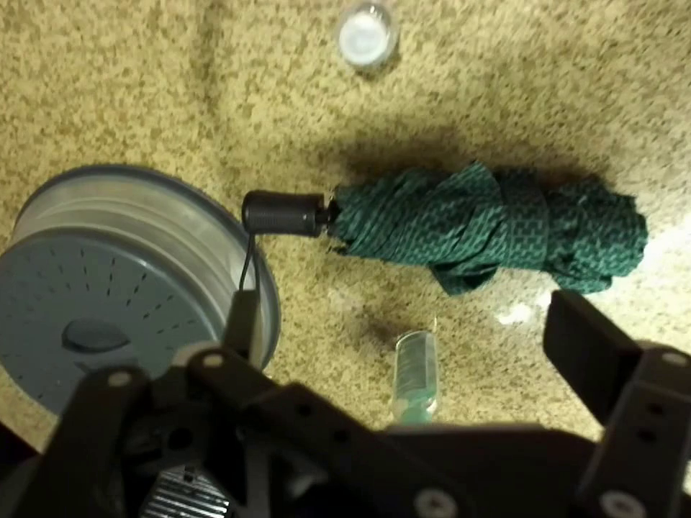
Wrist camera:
viewer distance to the gray cover near <96, 309> - 0.395 m
closer to viewer the green-capped bottle near <417, 370> vs the green umbrella near <463, 223> - the green umbrella
depth reading for the folded umbrella near <434, 219> - 0.354 m
dist the folded umbrella near <434, 219> to the green-capped bottle near <417, 370> - 0.130 m
